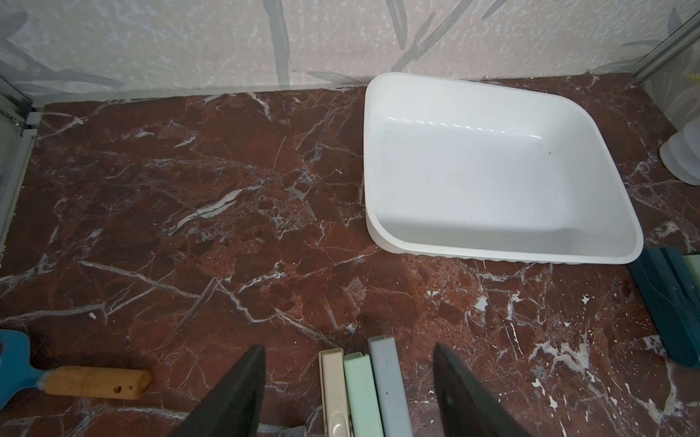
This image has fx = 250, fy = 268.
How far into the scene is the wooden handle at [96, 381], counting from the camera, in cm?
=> The wooden handle at [96, 381] sits about 22.6 centimetres away.
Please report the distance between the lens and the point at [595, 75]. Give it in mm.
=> Around 541 millimetres.
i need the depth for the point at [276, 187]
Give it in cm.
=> 34.5 centimetres or so.
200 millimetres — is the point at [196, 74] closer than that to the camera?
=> No.
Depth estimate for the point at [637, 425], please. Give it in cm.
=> Approximately 29.5 centimetres.
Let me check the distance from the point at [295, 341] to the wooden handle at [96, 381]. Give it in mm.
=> roughly 180 millimetres
